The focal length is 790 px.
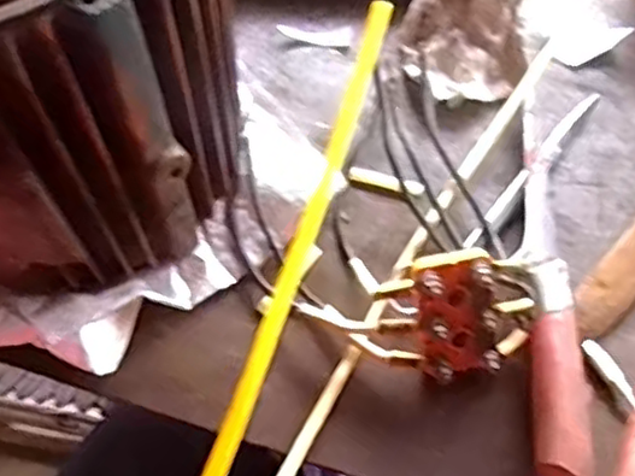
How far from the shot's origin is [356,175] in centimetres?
45.2

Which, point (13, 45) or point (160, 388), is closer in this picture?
point (13, 45)

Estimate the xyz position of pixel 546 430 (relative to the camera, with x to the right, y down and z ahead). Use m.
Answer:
(0.113, 0.095, 0.382)

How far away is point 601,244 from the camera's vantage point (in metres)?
0.45

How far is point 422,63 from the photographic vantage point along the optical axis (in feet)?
1.56

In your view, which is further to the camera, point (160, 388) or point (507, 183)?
point (507, 183)

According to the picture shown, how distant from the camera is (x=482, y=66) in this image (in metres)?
0.47

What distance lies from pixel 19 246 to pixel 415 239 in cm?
21.0

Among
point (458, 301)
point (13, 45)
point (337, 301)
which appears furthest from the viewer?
point (337, 301)

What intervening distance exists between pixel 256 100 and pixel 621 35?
0.778ft

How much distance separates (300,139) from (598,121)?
0.603 ft

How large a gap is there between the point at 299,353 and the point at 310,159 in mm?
113

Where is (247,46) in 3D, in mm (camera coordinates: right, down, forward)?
(-43, -117, 488)

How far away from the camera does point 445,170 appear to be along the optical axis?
1.513 feet

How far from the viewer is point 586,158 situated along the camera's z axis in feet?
1.55

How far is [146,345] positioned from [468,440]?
0.18 m

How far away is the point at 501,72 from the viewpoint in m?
0.49

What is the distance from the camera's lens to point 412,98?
48.1 cm

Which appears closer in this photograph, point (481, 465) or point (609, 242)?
point (481, 465)

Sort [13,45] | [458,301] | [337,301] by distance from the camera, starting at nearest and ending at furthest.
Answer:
[13,45] → [458,301] → [337,301]

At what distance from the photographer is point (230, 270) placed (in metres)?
0.43

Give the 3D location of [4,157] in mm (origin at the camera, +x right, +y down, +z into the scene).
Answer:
(-110, -28, 279)
